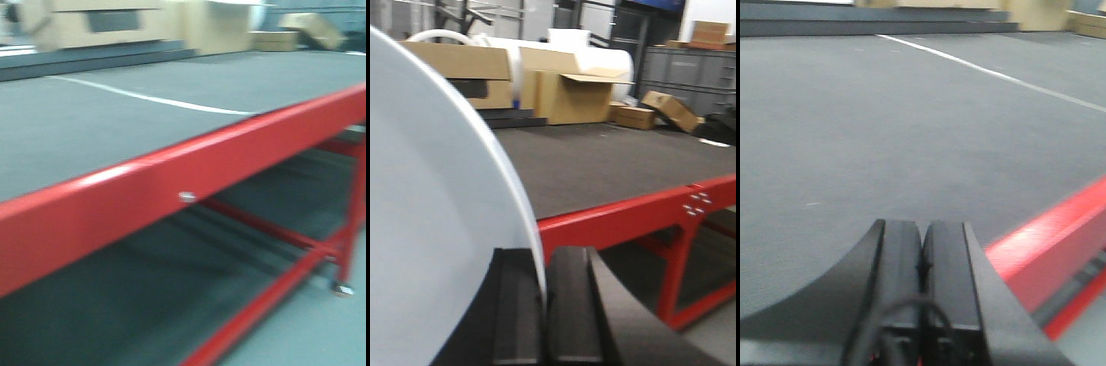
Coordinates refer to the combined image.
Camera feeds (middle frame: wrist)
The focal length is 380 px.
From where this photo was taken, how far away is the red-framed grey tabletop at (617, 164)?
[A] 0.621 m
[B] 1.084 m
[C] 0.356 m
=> B
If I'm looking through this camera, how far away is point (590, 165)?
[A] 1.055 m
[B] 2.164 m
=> A
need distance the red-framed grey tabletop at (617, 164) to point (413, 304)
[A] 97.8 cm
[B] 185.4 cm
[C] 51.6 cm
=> A
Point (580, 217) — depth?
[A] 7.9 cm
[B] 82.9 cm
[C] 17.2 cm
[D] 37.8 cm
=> B
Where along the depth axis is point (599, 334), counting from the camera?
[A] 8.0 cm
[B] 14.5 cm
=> A
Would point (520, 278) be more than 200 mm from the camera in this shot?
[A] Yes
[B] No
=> B
